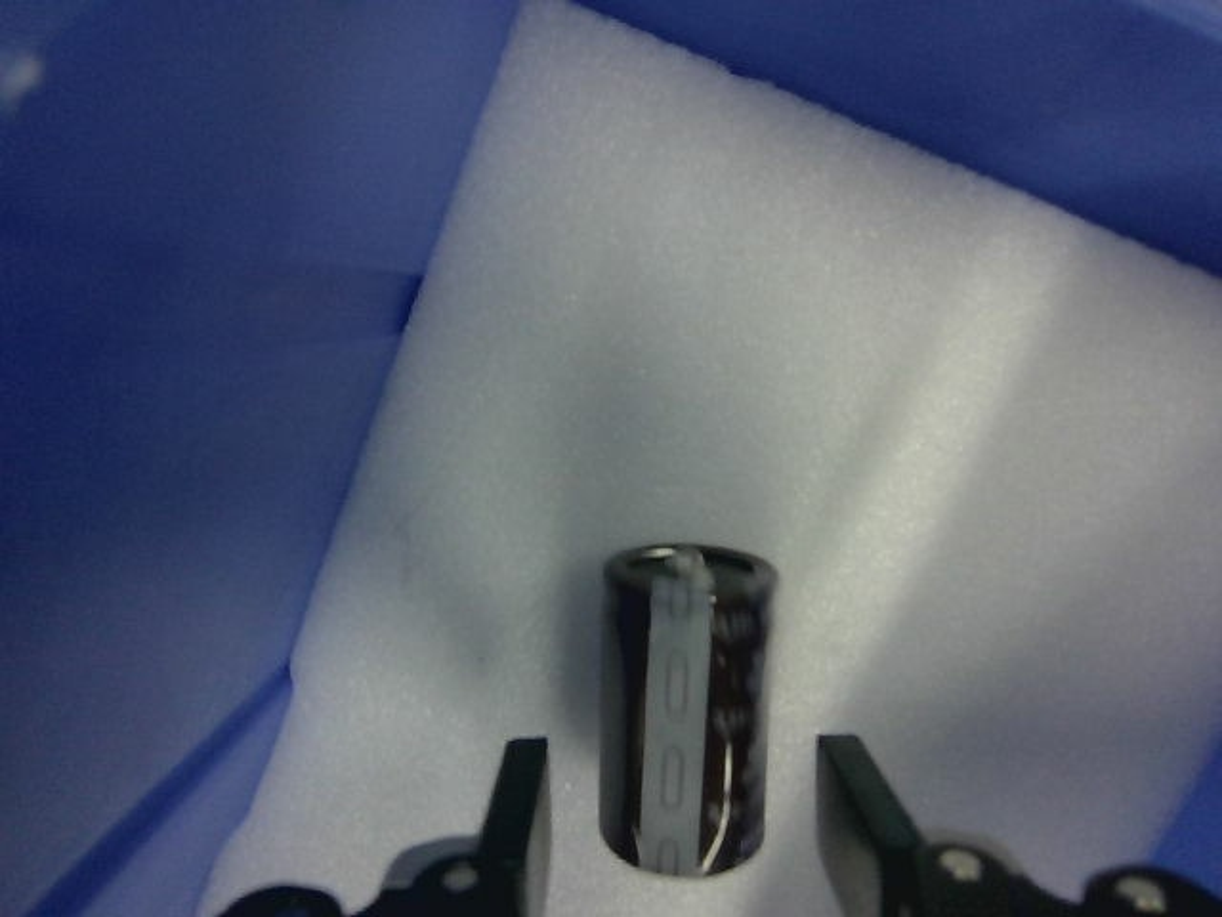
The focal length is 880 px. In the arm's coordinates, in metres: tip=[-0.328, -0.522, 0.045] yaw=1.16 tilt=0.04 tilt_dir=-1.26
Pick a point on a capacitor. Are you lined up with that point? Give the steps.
Capacitor: at (690, 606)
Going straight down, the gripper lands at: (682, 784)
Gap right in the image ≈ 0.001 m
Gap up in the image ≈ 0.032 m
Image right, in the arm's axes = (cos(yaw), sin(yaw)) = (cos(1.16), sin(1.16)) = (0.399, 0.917)
Image up, in the arm's axes = (-sin(yaw), cos(yaw)) = (-0.917, 0.399)
Move = gap right * image right + gap up * image up = 0.001 * (0.399, 0.917) + 0.032 * (-0.917, 0.399) = (-0.029, 0.014) m
New position = tip + move = (-0.328, -0.522) + (-0.029, 0.014) = (-0.357, -0.508) m
Distance to move = sqrt((-0.029)^2 + 0.014^2) = 0.032 m
Lined up (within 0.02 m)? 0.032 >= 0.02, so no
